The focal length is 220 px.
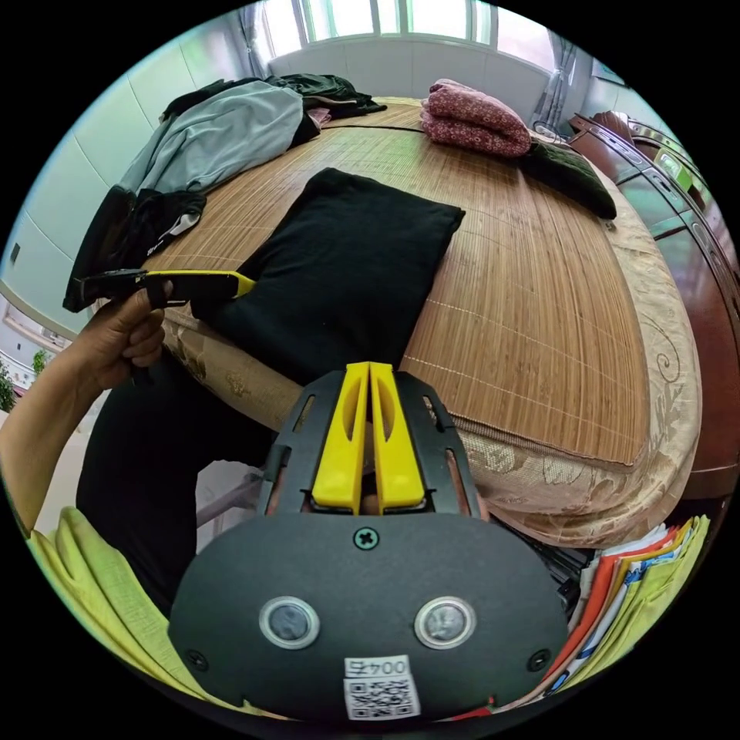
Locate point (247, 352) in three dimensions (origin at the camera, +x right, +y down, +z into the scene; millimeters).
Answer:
(-124, -23, 193)

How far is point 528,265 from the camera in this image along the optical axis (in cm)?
22.0

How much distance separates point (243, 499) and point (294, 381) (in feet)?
1.95

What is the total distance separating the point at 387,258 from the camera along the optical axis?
0.20 m

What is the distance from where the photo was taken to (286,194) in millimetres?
279

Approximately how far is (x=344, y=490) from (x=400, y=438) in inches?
1.11

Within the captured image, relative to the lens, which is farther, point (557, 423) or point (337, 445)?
point (557, 423)

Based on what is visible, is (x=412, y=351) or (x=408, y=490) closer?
(x=408, y=490)

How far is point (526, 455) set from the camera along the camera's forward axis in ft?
0.53

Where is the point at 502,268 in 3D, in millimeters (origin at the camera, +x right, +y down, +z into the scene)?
(161, -131, 217)

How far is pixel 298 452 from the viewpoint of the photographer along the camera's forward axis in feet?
0.24

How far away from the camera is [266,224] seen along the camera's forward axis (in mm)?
256

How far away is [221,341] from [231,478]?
65.2 cm

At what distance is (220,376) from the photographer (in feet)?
0.71

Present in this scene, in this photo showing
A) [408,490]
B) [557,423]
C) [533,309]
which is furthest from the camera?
[533,309]

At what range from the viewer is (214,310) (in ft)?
0.62

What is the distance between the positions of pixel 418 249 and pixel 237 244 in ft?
0.86

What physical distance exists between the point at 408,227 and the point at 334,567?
271 millimetres

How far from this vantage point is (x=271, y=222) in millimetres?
257

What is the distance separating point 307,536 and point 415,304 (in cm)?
19.2

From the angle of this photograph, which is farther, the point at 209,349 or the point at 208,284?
the point at 209,349

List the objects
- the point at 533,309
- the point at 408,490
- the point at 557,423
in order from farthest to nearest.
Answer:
the point at 533,309 > the point at 557,423 > the point at 408,490

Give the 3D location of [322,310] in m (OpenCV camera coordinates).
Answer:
(-0.046, -0.060, 0.190)
